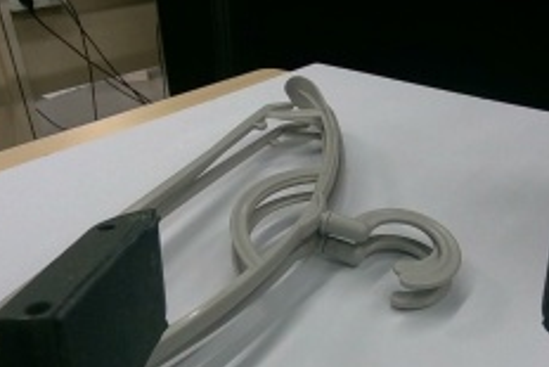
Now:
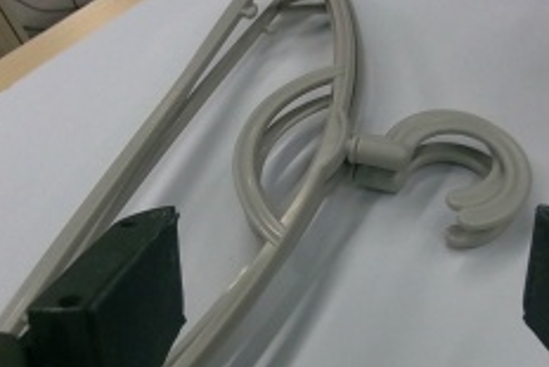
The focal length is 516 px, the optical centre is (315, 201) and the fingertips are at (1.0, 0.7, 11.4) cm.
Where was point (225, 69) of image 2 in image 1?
[232, 165]
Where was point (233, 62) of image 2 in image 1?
[239, 161]
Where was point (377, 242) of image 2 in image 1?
[334, 297]
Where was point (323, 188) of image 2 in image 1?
[299, 246]
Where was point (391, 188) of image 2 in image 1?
[352, 261]
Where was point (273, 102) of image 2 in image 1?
[269, 183]
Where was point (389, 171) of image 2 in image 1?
[351, 245]
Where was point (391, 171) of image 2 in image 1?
[353, 245]
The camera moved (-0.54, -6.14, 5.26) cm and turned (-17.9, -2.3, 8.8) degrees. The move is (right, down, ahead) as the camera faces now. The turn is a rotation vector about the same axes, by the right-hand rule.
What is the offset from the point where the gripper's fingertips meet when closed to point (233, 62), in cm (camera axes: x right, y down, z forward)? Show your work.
Same point in image 1: (239, 161)
Lens distortion: small
Without the rotation = (239, 161) rotated by (17.9, 2.3, -8.8) degrees = (237, 2)
Parallax in y = 2 - 62 = -60 px
Pixels from centre = 2 - 201 = -199 px
Depth = (focal length · move down - pixels from centre · move ahead) / parallax = (516 · (-6.14) - (-199) · 5.26) / (-60) = (-3168.24 - (-1046.74)) / (-60) = -2121.5 / (-60) = 35.4 cm
Right of the camera = (x - centre x) · depth / focal length = (233 - 315) · 35.4 / 516 = -5.6 cm
Down from the camera = (y - centre y) · depth / focal length = (62 - 201) · 35.4 / 516 = -9.5 cm
From the fingertips = (right, down, depth) - fingertips = (-5.6, -9.5, 35.4) - (1.0, 0.7, 11.4) = (-6.6, -10.2, 24.0) cm
Would closing now pinch that exact spot? no
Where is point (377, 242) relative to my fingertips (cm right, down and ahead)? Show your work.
Same point in image 1: (334, 297)
Lens distortion: small
Without the rotation = (334, 297) rotated by (17.9, 2.3, -8.8) degrees = (357, 129)
Parallax in y = 129 - 242 = -113 px
Pixels from centre = 129 - 201 = -72 px
Depth = (focal length · move down - pixels from centre · move ahead) / parallax = (516 · (-6.14) - (-72) · 5.26) / (-113) = (-3168.24 - (-378.72)) / (-113) = -2789.52 / (-113) = 24.7 cm
Right of the camera = (x - centre x) · depth / focal length = (377 - 315) · 24.7 / 516 = 3.0 cm
Down from the camera = (y - centre y) · depth / focal length = (242 - 201) · 24.7 / 516 = 2.0 cm
From the fingertips = (right, down, depth) - fingertips = (3.0, 2.0, 24.7) - (1.0, 0.7, 11.4) = (2.0, 1.3, 13.3) cm
Would closing now pinch that exact spot? no
